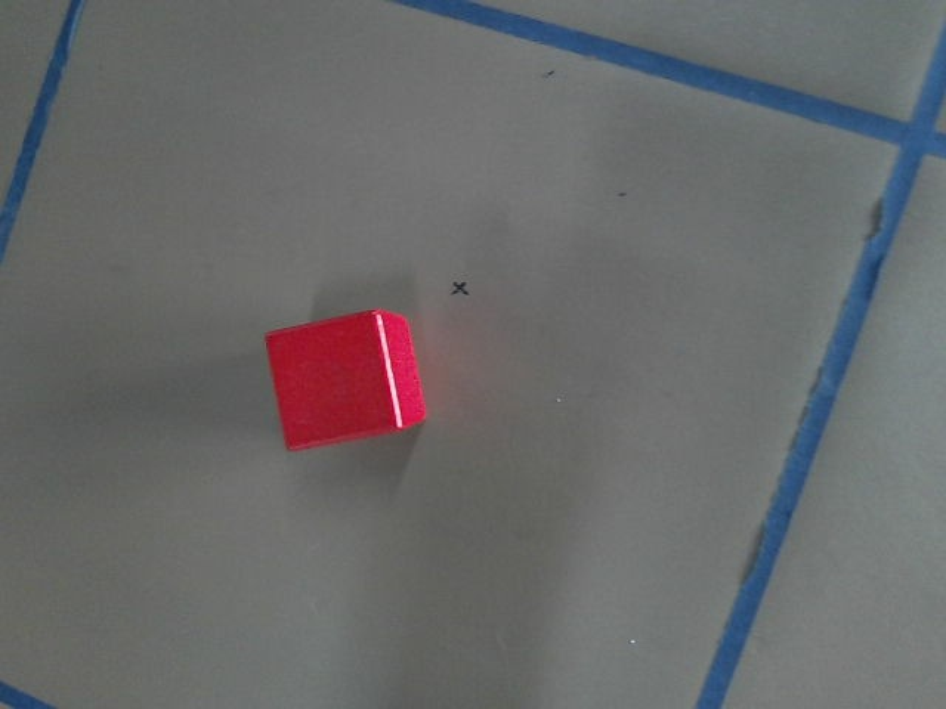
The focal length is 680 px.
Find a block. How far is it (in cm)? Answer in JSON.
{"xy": [346, 383], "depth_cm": 27.0}
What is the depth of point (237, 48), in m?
0.332
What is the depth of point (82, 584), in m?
0.340
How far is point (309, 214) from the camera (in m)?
0.326
